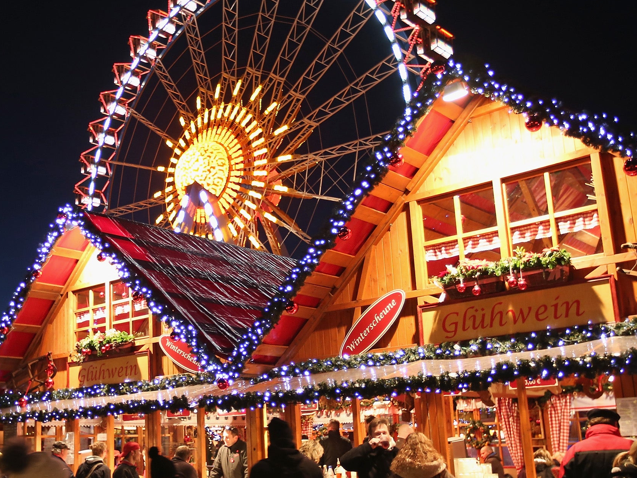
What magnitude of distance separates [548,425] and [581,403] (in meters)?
0.60

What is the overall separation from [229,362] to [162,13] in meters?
12.1

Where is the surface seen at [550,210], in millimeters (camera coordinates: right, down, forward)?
(2460, -295, 8087)

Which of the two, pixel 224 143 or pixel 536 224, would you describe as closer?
pixel 536 224

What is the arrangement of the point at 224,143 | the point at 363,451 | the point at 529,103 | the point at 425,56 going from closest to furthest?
the point at 363,451 → the point at 529,103 → the point at 425,56 → the point at 224,143

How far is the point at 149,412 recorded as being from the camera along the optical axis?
1037 cm

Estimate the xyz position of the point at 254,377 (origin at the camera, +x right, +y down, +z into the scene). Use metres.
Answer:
(-0.81, 1.76, 9.01)

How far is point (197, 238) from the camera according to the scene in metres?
15.2

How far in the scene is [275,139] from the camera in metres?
15.7

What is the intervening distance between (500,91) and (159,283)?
5481 millimetres

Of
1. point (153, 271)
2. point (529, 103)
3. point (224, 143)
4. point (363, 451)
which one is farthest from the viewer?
point (224, 143)

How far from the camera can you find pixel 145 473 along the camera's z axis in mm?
11073

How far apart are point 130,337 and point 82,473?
3.52 metres

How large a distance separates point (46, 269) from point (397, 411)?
667 centimetres

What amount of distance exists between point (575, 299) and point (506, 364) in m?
1.03

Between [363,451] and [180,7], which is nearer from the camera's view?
[363,451]

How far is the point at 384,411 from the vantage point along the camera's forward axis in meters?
11.2

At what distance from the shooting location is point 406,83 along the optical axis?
13619 mm

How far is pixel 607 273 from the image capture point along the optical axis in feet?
24.4

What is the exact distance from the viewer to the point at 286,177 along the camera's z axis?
15.6 m

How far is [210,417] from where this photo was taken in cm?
1377

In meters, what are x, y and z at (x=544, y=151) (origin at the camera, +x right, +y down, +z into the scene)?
(2.40, -0.93, 8.16)

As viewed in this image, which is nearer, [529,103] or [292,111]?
[529,103]
